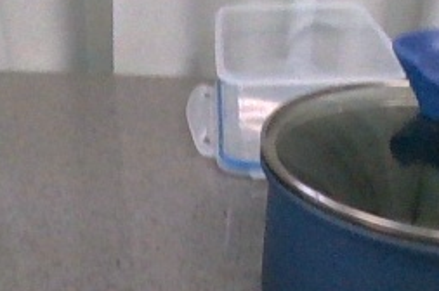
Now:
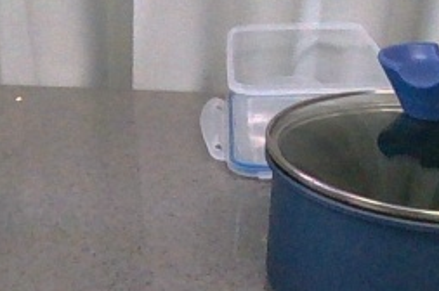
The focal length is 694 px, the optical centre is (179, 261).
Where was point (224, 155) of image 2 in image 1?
[213, 150]
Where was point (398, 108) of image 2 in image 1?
[413, 105]
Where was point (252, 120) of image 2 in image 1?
[243, 111]
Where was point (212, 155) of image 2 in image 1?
[199, 150]
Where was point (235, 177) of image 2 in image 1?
[224, 176]
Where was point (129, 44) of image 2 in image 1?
[109, 25]
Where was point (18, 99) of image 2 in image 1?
out of view
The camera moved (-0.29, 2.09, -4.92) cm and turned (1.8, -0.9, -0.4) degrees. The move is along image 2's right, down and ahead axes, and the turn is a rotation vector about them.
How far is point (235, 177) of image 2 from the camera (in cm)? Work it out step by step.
Match in image 1: (224, 176)
Lens distortion: small
Corrected for the turn = (224, 176) rotated by (-1.8, 0.9, 0.4) degrees = (235, 198)
Shift in y = 198 - 177 = 21 px
Pixels from centre = 198 - 261 = -63 px
Depth = (focal length · move down - pixels from centre · move ahead) / shift = (694 · 2.09 - (-63) · (-4.92)) / 21 = (1450.46 - 309.96) / 21 = 1140.5 / 21 = 54.3 cm
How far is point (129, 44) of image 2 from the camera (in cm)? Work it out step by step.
Match in image 1: (109, 25)
Lens distortion: small
Corrected for the turn = (109, 25) rotated by (-1.8, 0.9, 0.4) degrees = (122, 49)
Shift in x = 122 - 129 = -7 px, too small to triangulate
Depth by eye ≈ 73.7 cm
